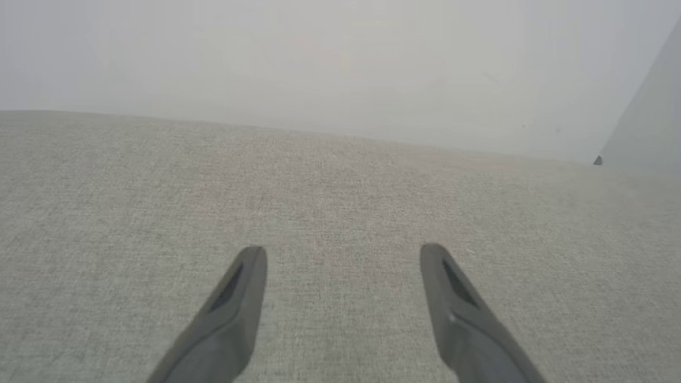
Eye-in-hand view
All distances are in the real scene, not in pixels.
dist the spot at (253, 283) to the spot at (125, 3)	20.4 in
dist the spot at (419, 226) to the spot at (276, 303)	4.0 in
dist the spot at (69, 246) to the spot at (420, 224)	7.4 in
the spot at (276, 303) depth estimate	7.0 in
